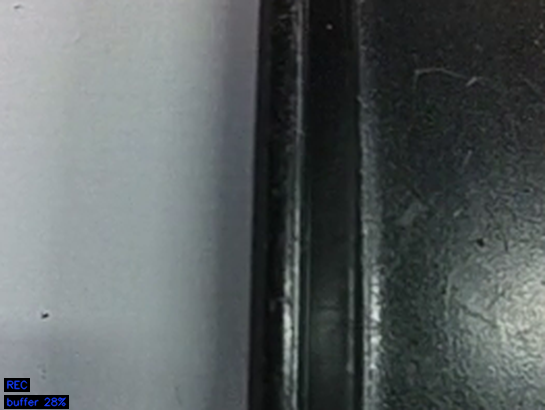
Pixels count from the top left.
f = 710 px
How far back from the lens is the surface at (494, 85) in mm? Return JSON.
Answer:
{"value_mm": 113}
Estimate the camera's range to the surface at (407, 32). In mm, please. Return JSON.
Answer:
{"value_mm": 116}
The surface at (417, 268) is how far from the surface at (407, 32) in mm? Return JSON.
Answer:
{"value_mm": 40}
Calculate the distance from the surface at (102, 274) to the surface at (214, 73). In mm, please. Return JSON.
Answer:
{"value_mm": 38}
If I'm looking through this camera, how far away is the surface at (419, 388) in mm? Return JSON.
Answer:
{"value_mm": 101}
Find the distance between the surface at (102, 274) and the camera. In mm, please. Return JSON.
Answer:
{"value_mm": 109}
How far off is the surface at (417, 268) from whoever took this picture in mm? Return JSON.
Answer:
{"value_mm": 106}
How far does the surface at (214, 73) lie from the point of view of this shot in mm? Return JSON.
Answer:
{"value_mm": 117}
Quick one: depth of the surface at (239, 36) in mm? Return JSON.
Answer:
{"value_mm": 118}
